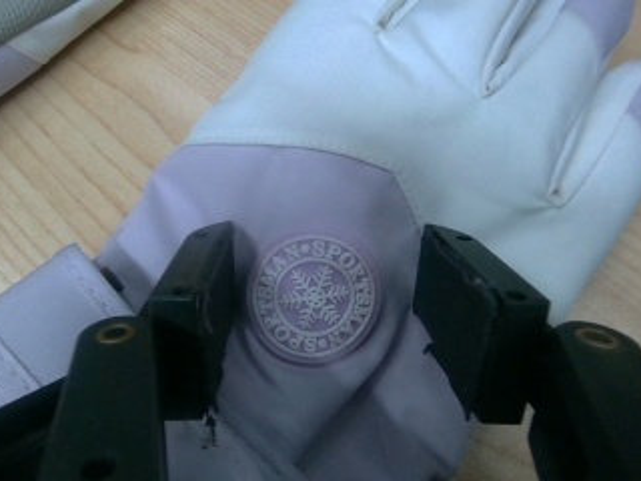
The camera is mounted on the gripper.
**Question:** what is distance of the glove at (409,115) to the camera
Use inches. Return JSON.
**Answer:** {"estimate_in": 5}

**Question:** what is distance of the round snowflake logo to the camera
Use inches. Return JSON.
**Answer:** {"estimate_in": 4}

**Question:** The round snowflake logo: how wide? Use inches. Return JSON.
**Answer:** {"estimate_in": 1}

